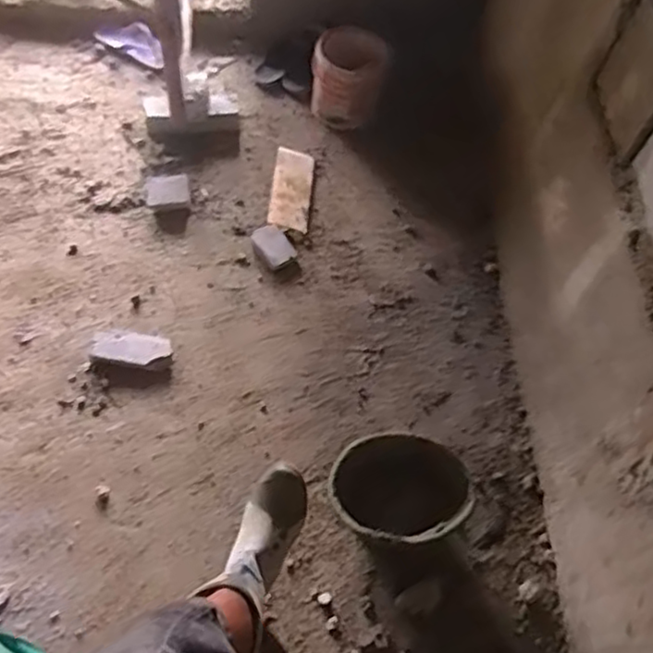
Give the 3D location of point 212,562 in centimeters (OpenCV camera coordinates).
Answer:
(-21.9, 45.4, 127.6)

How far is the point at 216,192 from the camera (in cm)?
173.1

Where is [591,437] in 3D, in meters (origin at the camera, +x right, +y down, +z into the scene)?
(0.478, 0.204, 1.243)

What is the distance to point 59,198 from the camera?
1683mm

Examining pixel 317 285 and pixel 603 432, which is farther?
pixel 317 285

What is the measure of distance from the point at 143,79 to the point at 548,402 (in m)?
1.316

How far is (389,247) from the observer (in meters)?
1.701

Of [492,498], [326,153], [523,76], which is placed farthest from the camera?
[326,153]

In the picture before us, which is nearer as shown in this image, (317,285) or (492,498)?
(492,498)

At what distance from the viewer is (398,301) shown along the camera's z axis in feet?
5.359

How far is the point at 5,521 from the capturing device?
128.6 centimetres

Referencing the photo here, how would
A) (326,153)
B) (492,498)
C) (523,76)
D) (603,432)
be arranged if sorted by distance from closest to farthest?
(603,432) < (492,498) < (523,76) < (326,153)

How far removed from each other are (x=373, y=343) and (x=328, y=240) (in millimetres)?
293

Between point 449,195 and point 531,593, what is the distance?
3.268ft

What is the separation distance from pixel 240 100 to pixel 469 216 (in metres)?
0.687

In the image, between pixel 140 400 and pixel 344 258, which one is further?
pixel 344 258

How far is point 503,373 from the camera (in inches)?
61.30

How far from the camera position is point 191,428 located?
4.653 ft

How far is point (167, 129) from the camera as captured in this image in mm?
1756

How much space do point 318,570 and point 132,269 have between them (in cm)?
80.5

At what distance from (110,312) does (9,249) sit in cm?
29.5

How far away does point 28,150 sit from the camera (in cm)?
174.1

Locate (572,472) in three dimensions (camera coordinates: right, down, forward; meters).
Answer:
(0.468, 0.279, 1.301)
